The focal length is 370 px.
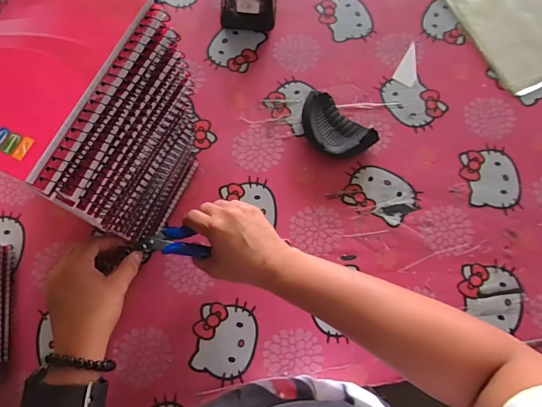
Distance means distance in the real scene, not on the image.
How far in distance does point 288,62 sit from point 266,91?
5.8 cm

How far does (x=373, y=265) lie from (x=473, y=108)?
267 millimetres

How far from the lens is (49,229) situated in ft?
1.468

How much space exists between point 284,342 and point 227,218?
6.86 inches

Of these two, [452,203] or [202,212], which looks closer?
[202,212]

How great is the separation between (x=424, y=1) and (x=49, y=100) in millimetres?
586

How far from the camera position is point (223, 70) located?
52.2cm

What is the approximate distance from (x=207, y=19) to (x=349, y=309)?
44.3 cm

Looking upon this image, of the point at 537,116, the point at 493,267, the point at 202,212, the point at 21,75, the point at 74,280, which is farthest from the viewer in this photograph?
the point at 537,116

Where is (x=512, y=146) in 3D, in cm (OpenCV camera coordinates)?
(31.7, -7.8, 53.4)

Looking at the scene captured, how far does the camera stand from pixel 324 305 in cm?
36.8

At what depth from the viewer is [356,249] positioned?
480 mm

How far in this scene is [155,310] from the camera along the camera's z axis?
0.437m

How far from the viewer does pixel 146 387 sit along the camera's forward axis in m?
0.419

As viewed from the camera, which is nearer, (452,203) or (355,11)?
(452,203)

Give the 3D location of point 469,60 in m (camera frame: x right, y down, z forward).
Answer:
(0.279, -0.205, 0.560)

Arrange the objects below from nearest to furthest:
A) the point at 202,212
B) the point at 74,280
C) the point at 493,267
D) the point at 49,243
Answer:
1. the point at 74,280
2. the point at 202,212
3. the point at 49,243
4. the point at 493,267

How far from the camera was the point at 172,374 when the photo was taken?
1.394 feet

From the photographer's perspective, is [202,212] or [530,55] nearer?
[202,212]

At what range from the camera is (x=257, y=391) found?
0.377 metres

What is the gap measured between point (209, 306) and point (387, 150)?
30.5 cm

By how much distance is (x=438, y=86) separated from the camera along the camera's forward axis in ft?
1.768

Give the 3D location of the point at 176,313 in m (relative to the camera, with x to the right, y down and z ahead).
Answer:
(-0.115, 0.130, 0.440)
